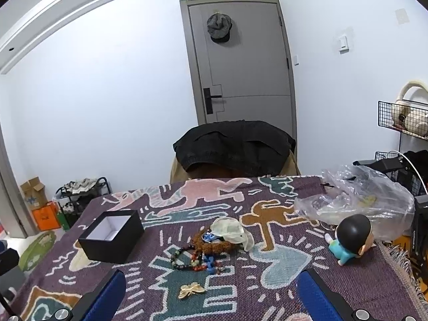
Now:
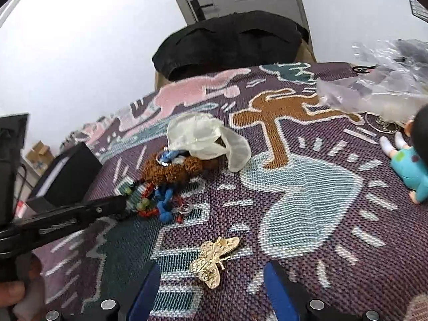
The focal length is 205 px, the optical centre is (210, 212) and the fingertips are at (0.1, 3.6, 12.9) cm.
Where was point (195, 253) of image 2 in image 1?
[230, 287]
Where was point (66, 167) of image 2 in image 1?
[125, 228]
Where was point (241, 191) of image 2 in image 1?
[250, 261]
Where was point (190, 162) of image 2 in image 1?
[226, 244]
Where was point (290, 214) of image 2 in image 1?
[275, 271]
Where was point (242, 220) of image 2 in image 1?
[252, 274]
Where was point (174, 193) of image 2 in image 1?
[214, 259]
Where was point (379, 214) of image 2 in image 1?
[318, 271]
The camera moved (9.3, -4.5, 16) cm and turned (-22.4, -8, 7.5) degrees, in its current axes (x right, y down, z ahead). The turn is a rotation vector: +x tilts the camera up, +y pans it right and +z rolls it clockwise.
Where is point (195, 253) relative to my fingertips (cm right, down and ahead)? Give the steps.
In image 1: (230, 287)
Lens distortion: small
Corrected for the turn = (230, 287) rotated by (22.4, 8, -7.5) degrees = (262, 200)
Disparity in x = 262 − 195 = 67 px
Pixels from centre = 262 − 210 = 52 px
Depth = (focal length × move right − pixels from centre × move ahead) / disparity = (205 × 9.3 − 52 × 16) / 67 = (1906.5 − 832) / 67 = 1074.5 / 67 = 16.0 cm
Right of the camera = (x − centre x) × depth / focal length = (195 − 210) × 16.0 / 205 = -1.2 cm
Down from the camera = (y − centre y) × depth / focal length = (253 − 212) × 16.0 / 205 = 3.2 cm
Offset = (right, down, depth) − fingertips = (-1.2, 3.2, 16.0) − (0.1, 3.6, 12.9) = (-1.3, -0.4, 3.1) cm
Between the fingers? no
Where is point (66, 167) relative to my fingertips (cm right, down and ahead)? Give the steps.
In image 1: (125, 228)
Lens distortion: too large to triangulate
Depth ≈ 24.8 cm
Right of the camera ≈ -21.7 cm
Down from the camera ≈ -6.8 cm
Offset = (right, down, depth) − fingertips = (-21.7, -6.8, 24.8) − (0.1, 3.6, 12.9) = (-21.8, -10.4, 11.9) cm
Between the fingers? no
